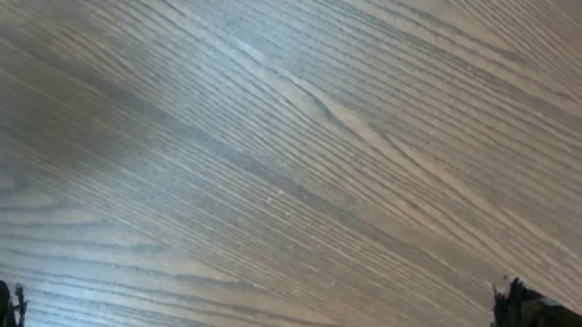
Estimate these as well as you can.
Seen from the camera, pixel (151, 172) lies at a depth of 369 mm.
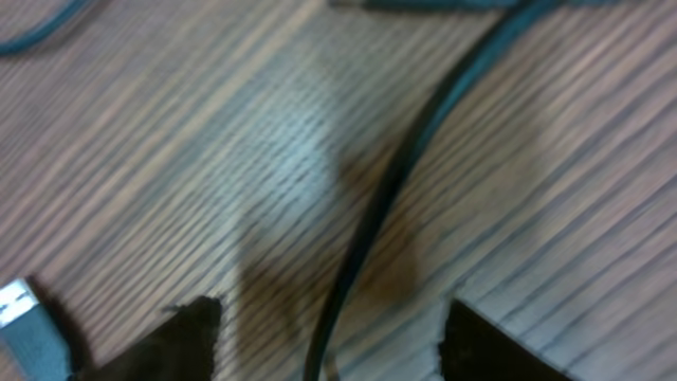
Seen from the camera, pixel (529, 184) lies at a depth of 109 mm.
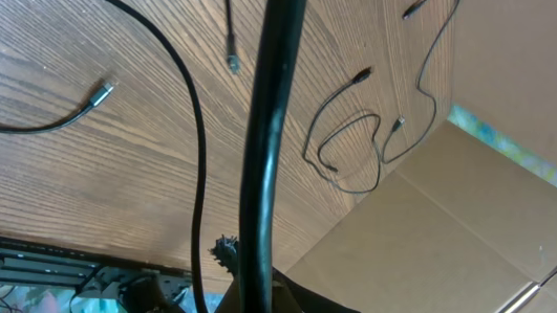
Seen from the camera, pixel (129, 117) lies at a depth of 395 mm.
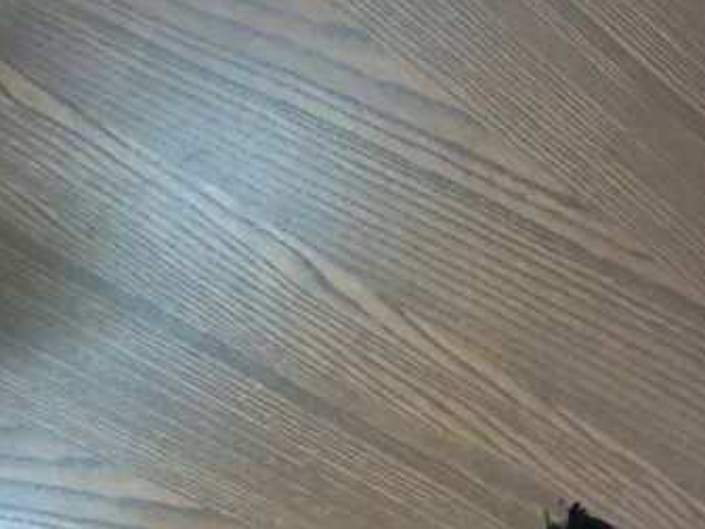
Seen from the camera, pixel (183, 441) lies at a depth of 380 mm.
